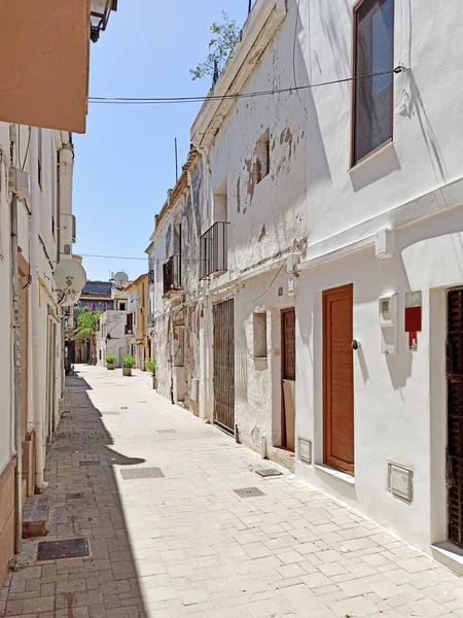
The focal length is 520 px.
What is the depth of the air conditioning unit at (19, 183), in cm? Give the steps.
Endpoints: (19, 169), (19, 198)
Real size: about 24.3 cm
Size in pixels = 198 - 169 = 29 px
Distance from the camera = focal length * real size / size in pixels = 520 * 24.3 / 29 = 435.7 cm
